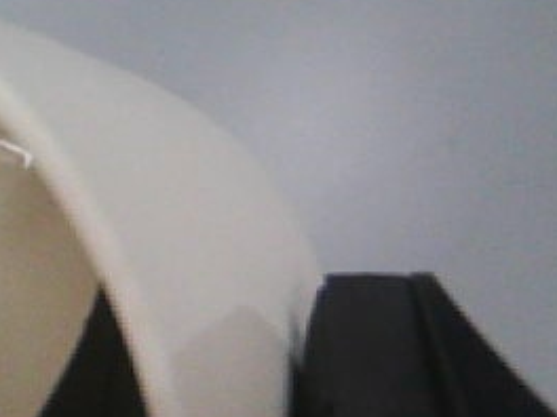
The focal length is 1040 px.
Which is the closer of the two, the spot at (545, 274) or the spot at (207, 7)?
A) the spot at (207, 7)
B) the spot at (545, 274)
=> B
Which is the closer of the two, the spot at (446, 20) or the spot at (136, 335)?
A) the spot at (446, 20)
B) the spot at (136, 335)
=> B
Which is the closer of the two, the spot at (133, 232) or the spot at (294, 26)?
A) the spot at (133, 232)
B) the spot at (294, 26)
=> A
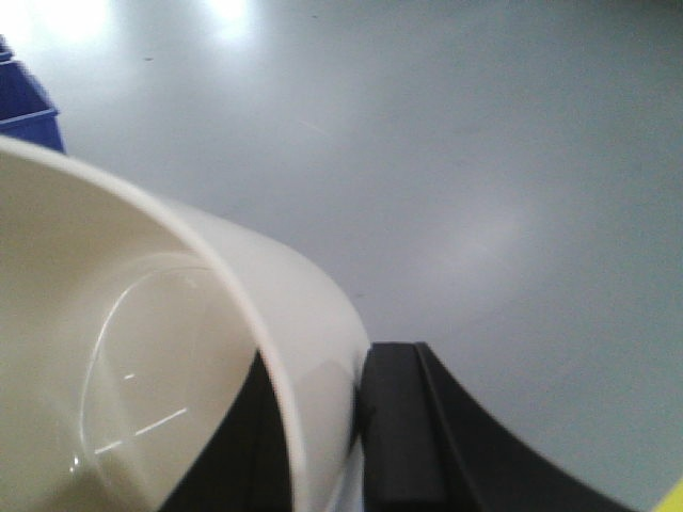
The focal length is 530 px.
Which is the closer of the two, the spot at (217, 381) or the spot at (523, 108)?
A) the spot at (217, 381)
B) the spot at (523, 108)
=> A
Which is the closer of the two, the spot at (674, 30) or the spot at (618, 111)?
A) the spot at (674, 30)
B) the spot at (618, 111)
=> B
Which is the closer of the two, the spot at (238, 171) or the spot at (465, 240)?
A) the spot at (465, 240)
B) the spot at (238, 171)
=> A
